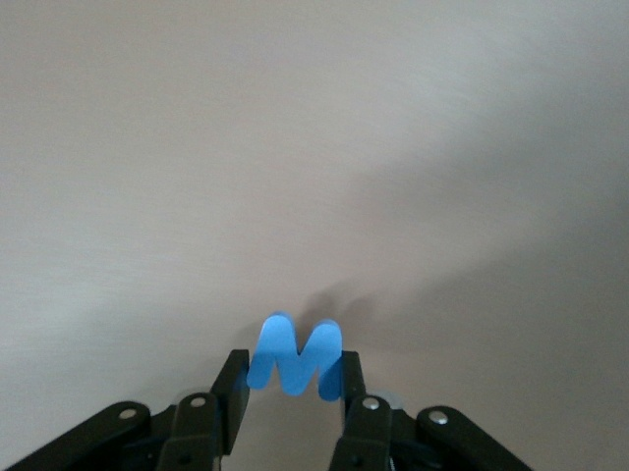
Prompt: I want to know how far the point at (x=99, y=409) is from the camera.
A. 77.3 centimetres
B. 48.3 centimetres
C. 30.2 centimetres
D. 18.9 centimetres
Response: D

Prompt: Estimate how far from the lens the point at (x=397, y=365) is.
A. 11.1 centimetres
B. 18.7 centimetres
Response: B

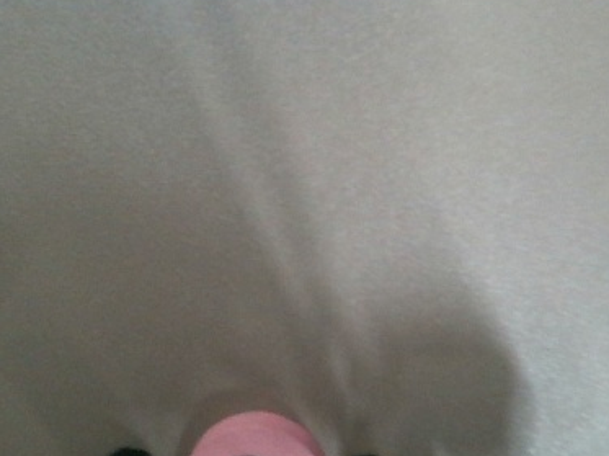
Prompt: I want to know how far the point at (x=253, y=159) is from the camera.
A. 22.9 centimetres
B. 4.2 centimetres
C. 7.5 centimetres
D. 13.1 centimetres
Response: D

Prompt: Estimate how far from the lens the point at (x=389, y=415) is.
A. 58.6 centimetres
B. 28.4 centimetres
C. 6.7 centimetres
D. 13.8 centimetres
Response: D

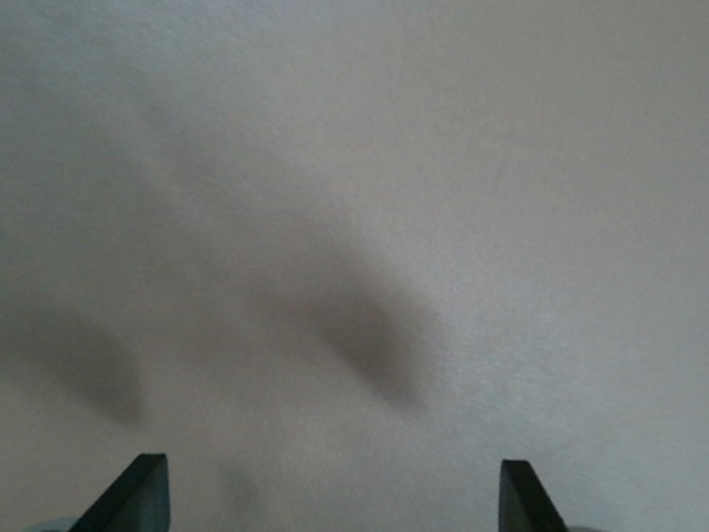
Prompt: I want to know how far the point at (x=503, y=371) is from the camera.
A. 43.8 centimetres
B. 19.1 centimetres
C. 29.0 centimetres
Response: B

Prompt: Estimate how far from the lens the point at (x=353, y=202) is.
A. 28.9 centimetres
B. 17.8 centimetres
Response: B

